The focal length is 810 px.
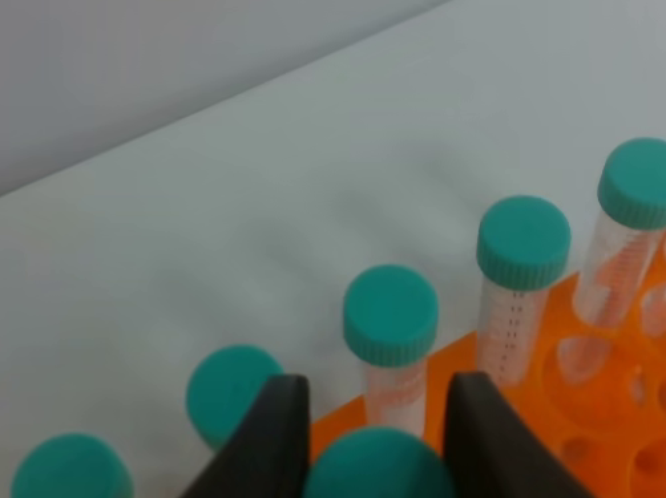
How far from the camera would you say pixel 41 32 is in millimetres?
345

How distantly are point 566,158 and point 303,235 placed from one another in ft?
0.415

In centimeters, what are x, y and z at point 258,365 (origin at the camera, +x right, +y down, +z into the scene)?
(-1.5, 2.4, 16.9)

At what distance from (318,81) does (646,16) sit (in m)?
0.178

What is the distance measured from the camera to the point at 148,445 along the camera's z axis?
0.298 metres

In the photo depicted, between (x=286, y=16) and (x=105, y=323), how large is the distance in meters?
0.179

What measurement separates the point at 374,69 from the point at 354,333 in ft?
0.886

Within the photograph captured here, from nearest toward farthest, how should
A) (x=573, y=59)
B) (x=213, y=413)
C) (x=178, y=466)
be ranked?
(x=213, y=413) → (x=178, y=466) → (x=573, y=59)

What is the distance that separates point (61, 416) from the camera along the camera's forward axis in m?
0.306

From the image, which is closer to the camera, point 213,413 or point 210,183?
point 213,413

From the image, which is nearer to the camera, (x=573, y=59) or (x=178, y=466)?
(x=178, y=466)

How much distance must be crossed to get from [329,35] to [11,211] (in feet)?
0.601

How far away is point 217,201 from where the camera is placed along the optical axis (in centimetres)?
36.6

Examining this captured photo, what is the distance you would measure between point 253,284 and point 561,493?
0.261m

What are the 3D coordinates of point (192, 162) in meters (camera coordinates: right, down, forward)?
(-0.066, -0.041, 0.381)

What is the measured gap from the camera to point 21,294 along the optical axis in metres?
0.343

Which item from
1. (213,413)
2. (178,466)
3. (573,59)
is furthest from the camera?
(573,59)

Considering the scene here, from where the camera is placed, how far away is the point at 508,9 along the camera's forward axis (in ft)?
1.429

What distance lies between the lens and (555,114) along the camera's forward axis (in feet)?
1.265

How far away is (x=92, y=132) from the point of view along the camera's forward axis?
1.300 ft

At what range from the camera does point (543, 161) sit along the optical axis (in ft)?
1.210

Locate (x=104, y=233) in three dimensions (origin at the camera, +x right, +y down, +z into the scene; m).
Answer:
(-0.101, -0.007, 0.359)

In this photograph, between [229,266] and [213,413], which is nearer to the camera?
[213,413]
